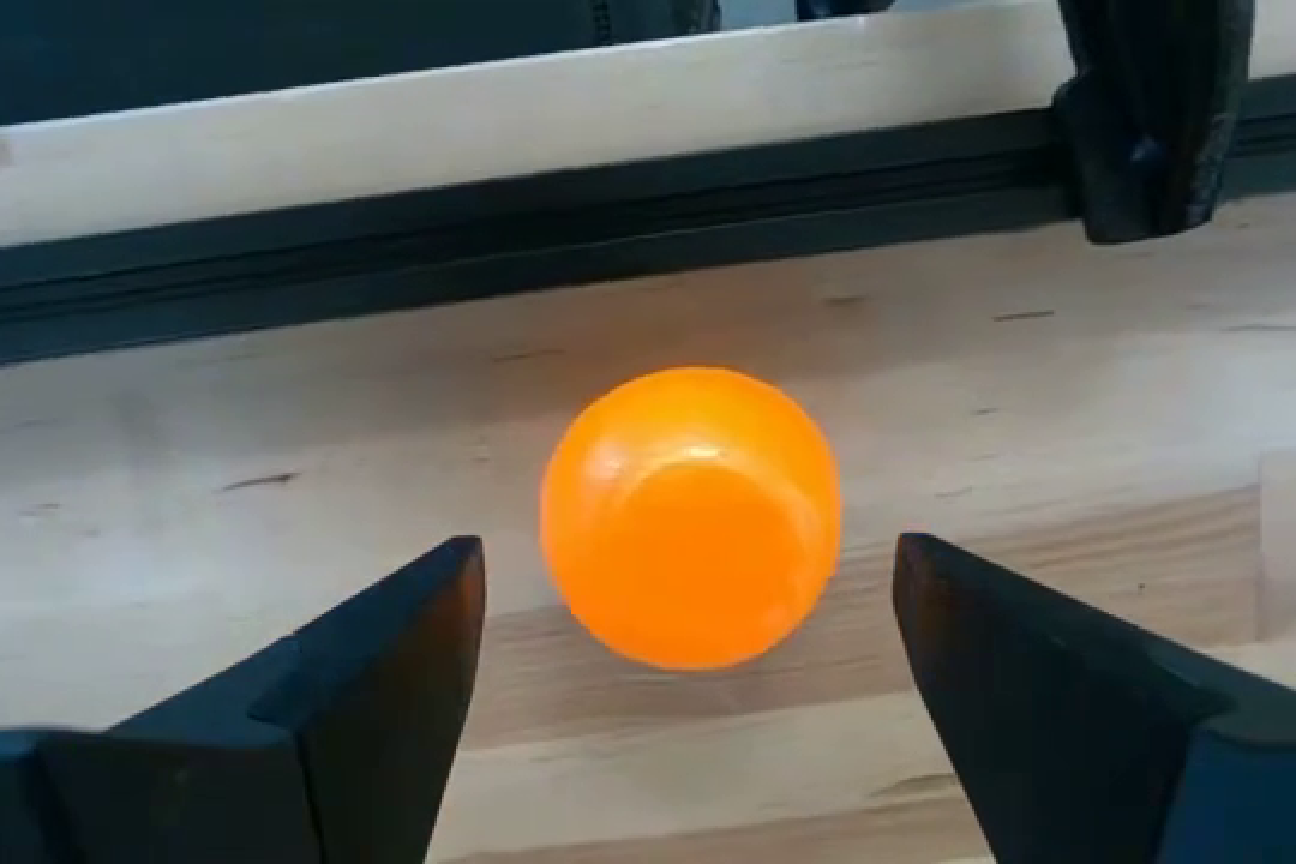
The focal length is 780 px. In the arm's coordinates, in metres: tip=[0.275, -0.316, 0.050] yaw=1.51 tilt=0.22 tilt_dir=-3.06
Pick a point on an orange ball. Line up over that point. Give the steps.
Orange ball: pixel (692, 514)
Where the gripper would land: (692, 552)
Gap right in the image ≈ 0.000 m
Gap up in the image ≈ 0.006 m
Image right, in the arm's axes = (cos(yaw), sin(yaw)) = (cos(1.51), sin(1.51)) = (0.061, 0.998)
Image up, in the arm's axes = (-sin(yaw), cos(yaw)) = (-0.998, 0.061)
Move = gap right * image right + gap up * image up = 0.000 * (0.061, 0.998) + 0.006 * (-0.998, 0.061) = (-0.006, 0.000) m
Target = tip + move = (0.275, -0.316) + (-0.006, 0.000) = (0.269, -0.316) m
Length of the move = sqrt((-0.006)^2 + 0.000^2) = 0.006 m
Lined up before the move (within 0.02 m)? 0.006 < 0.02, so yes
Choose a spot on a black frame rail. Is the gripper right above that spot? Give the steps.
Black frame rail: pixel (560, 229)
Where the gripper would land: (692, 552)
Gap right in the image ≈ -0.023 m
Gap up in the image ≈ 0.051 m
Image right, in the arm's axes = (cos(yaw), sin(yaw)) = (cos(1.51), sin(1.51)) = (0.061, 0.998)
Image up, in the arm's axes = (-sin(yaw), cos(yaw)) = (-0.998, 0.061)
Move = gap right * image right + gap up * image up = -0.023 * (0.061, 0.998) + 0.051 * (-0.998, 0.061) = (-0.052, -0.020) m
Target = tip + move = (0.275, -0.316) + (-0.052, -0.020) = (0.223, -0.336) m
Length of the move = sqrt((-0.052)^2 + (-0.020)^2) = 0.056 m
Lined up (within 0.02 m)? 0.056 >= 0.02, so no
